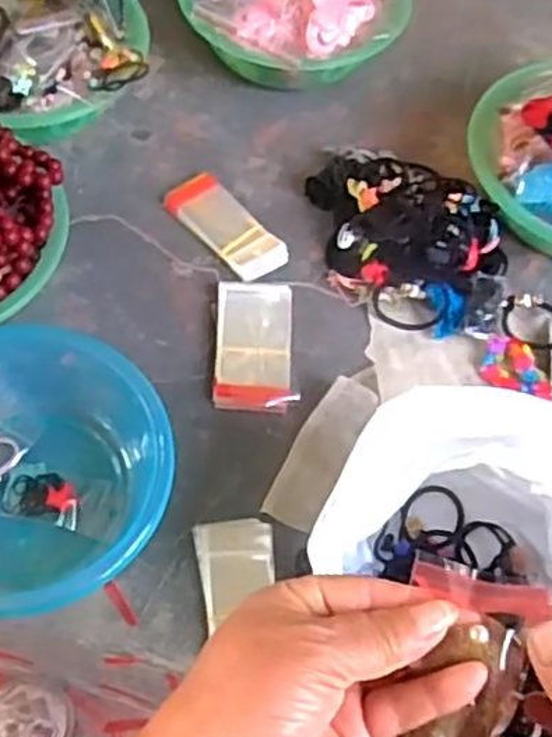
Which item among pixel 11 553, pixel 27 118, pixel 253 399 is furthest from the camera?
pixel 27 118

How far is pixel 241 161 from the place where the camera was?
87.0cm

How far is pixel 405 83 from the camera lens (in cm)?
95.8

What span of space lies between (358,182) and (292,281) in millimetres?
119

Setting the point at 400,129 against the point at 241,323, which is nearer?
the point at 241,323

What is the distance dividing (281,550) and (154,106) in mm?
493

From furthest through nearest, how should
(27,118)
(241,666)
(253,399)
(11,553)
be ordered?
(27,118) → (253,399) → (11,553) → (241,666)

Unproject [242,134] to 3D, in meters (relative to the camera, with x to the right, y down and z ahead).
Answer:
(-0.036, -0.237, 0.887)

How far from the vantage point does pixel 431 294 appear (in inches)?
30.55

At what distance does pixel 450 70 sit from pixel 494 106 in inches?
5.85

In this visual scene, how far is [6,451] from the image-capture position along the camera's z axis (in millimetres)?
680

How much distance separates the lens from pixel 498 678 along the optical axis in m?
0.309

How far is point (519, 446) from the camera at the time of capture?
58.4 centimetres

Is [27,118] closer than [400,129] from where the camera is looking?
Yes

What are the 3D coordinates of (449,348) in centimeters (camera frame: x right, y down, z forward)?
(15.4, -1.6, 77.0)

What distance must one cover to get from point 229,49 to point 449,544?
0.521m

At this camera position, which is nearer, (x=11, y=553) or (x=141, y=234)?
(x=11, y=553)

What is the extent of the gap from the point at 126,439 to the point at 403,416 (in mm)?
223

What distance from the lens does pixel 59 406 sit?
0.709 m

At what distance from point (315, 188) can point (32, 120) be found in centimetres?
27.5

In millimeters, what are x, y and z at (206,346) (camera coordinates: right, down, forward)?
(-63, -19, 750)

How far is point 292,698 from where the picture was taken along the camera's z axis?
0.909 feet

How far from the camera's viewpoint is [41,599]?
58.2 cm
